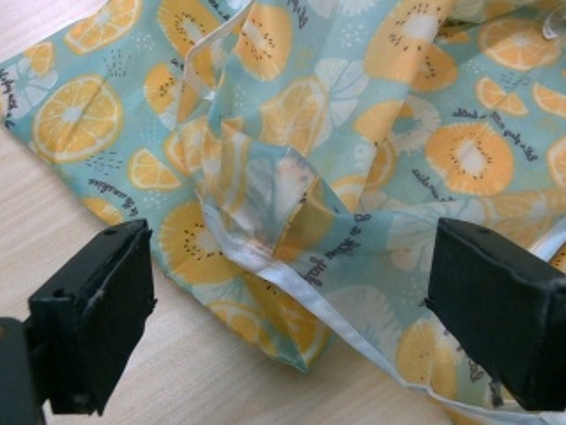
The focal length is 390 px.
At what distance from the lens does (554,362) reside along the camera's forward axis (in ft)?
0.226

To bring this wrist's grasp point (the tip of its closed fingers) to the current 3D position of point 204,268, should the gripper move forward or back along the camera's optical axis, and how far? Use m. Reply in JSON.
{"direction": "forward", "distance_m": 0.057}

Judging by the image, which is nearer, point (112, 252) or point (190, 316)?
point (112, 252)

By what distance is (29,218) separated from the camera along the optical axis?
0.600 feet

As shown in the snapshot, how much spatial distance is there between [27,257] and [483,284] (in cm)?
18.7

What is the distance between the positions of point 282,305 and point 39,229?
0.411 ft

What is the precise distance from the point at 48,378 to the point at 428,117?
0.210m

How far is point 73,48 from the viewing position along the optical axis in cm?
22.5

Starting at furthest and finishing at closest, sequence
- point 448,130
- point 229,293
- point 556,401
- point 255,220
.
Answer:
1. point 448,130
2. point 229,293
3. point 255,220
4. point 556,401

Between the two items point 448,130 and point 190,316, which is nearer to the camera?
point 190,316

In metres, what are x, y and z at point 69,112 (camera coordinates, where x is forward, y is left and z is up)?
(0.205, 0.118, 0.055)

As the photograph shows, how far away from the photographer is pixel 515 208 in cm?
18.0

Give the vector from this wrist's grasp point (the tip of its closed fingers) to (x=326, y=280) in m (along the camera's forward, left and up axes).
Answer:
(0.032, -0.013, -0.018)

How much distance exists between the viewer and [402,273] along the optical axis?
159 millimetres

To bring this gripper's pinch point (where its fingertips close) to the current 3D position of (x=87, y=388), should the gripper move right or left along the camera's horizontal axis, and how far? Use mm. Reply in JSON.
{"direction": "left", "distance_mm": 38}

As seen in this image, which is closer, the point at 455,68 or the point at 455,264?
the point at 455,264

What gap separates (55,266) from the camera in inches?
6.76

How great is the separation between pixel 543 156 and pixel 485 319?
0.536ft

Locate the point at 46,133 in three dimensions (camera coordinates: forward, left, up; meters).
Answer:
(0.202, 0.129, 0.043)

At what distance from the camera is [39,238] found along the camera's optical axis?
0.179 meters

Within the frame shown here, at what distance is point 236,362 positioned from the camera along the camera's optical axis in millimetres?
156

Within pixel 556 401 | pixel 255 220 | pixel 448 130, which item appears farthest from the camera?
pixel 448 130

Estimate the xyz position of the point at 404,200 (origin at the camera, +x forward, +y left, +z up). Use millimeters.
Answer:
(189, -58, 6)

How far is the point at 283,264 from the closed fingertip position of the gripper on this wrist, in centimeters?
2.0

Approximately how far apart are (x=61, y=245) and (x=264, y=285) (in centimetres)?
10.2

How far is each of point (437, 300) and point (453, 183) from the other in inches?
4.45

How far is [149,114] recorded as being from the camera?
0.208 m
